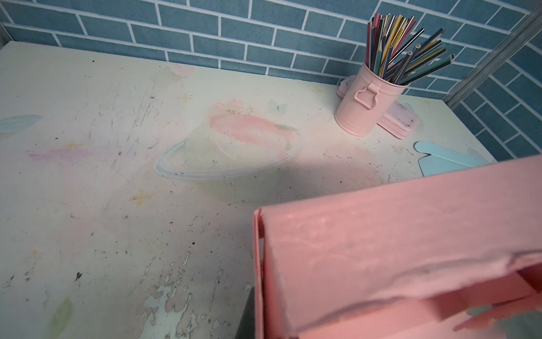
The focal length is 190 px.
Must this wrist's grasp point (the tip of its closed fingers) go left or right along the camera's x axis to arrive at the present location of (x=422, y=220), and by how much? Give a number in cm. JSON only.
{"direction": "right", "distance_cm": 5.9}

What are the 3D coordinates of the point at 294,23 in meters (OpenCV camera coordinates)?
(0.070, -0.345, 0.436)

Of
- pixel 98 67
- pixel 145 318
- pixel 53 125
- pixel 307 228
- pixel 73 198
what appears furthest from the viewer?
pixel 98 67

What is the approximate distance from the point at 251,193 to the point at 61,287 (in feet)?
0.785

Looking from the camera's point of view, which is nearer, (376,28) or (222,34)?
(376,28)

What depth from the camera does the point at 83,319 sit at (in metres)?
0.193

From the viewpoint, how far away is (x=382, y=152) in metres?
0.425

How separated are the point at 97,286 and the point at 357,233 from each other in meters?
0.273

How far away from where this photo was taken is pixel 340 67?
1.748 ft

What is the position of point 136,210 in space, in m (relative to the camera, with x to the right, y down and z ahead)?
(-0.173, 0.032, 0.258)

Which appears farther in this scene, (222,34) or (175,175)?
(222,34)

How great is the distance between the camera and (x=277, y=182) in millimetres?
326

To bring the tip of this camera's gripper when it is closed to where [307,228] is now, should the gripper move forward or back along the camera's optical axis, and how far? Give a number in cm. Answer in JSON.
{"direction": "back", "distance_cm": 2.7}

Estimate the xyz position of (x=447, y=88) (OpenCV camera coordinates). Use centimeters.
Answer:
(61.0, -30.1, 63.3)

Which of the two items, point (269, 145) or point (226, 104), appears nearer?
point (269, 145)

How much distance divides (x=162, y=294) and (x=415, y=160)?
1.756ft

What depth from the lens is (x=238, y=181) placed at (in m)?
0.313

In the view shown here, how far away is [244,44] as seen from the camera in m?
0.462

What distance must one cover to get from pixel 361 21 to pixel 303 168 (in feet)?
1.239

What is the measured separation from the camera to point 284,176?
1.103 ft

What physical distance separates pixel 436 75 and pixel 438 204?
2.511 ft

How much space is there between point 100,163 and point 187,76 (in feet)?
0.833

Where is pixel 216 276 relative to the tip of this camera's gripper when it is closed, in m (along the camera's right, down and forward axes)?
(-0.058, 0.055, 0.142)

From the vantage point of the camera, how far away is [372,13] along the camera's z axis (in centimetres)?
43.7

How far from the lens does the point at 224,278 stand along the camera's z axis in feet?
0.774

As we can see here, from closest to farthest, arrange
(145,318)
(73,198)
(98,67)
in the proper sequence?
(145,318) < (73,198) < (98,67)

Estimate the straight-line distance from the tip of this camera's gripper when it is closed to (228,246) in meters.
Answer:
0.172
